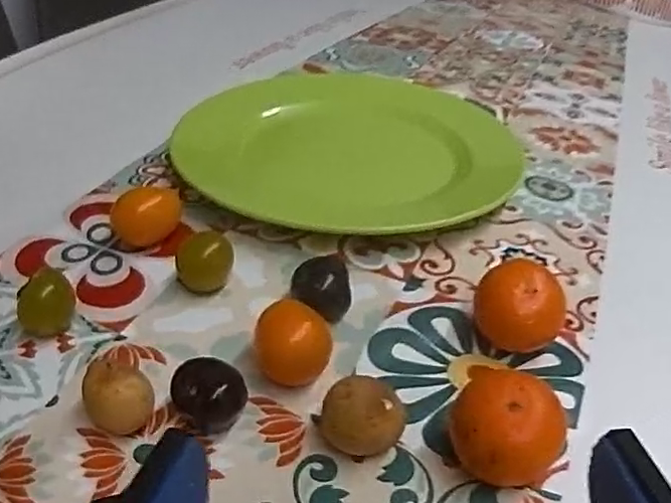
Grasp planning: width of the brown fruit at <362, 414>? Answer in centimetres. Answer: 2.9
